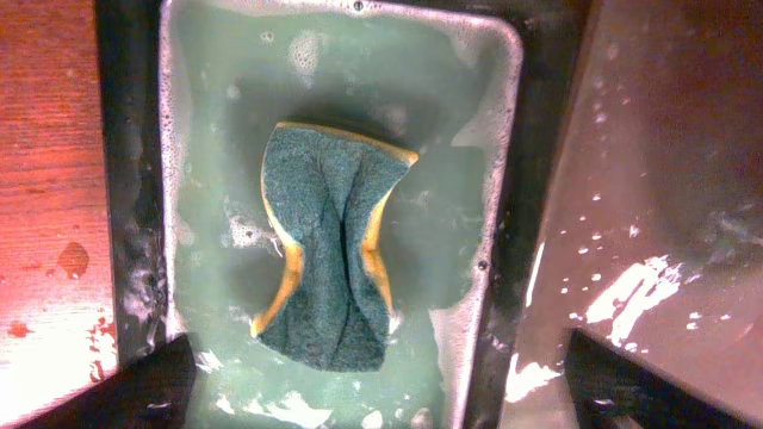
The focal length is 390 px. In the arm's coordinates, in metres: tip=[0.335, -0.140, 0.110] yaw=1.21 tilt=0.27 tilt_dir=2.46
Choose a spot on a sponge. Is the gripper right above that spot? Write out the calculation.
Sponge: at (328, 244)
Spot straight below the gripper: (363, 246)
Gap right in the image: about -0.017 m
Gap up in the image: about 0.001 m
Image right, in the arm's axes = (cos(yaw), sin(yaw)) = (cos(1.21), sin(1.21)) = (0.353, 0.936)
Image up, in the arm's axes = (-sin(yaw), cos(yaw)) = (-0.936, 0.353)
Move = gap right * image right + gap up * image up = -0.017 * (0.353, 0.936) + 0.001 * (-0.936, 0.353) = (-0.007, -0.016) m
Target = tip + move = (0.335, -0.140) + (-0.007, -0.016) = (0.328, -0.156) m
Length of the move = sqrt((-0.007)^2 + (-0.016)^2) = 0.017 m
Lined up (within 0.02 m)? 0.017 < 0.02, so yes
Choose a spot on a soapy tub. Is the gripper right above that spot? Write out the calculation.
Soapy tub: at (516, 70)
Spot straight below the gripper: (363, 246)
Gap right in the image: about 0.079 m
Gap up in the image: about 0.085 m
Image right, in the arm's axes = (cos(yaw), sin(yaw)) = (cos(1.21), sin(1.21)) = (0.353, 0.936)
Image up, in the arm's axes = (-sin(yaw), cos(yaw)) = (-0.936, 0.353)
Move = gap right * image right + gap up * image up = 0.079 * (0.353, 0.936) + 0.085 * (-0.936, 0.353) = (-0.052, 0.104) m
Target = tip + move = (0.335, -0.140) + (-0.052, 0.104) = (0.283, -0.036) m
Length of the move = sqrt((-0.052)^2 + 0.104^2) = 0.116 m
Lined up (within 0.02 m)? 0.116 >= 0.02, so no
